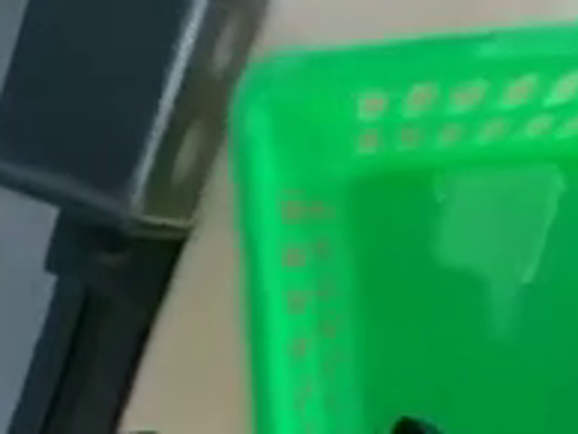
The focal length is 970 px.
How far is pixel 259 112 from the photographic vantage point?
0.138 meters

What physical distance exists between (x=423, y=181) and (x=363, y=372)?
0.126 feet

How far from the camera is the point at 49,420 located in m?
0.195

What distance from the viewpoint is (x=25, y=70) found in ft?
0.467

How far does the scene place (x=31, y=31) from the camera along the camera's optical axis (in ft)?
0.467

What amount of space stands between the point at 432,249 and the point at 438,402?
0.096 feet

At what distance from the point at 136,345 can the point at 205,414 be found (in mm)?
20

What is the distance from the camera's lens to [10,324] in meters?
0.718

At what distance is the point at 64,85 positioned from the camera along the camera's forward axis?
141 mm

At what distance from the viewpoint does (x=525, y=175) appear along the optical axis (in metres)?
0.189

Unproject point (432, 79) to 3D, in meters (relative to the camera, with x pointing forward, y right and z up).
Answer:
(0.138, 0.019, 0.018)

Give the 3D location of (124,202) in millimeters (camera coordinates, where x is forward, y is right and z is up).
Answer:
(140, -24, 2)

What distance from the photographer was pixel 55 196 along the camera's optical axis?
5.63 inches

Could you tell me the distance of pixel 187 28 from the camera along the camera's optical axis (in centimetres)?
14.0

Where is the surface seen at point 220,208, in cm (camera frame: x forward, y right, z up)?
(19.2, -1.4, 0.2)
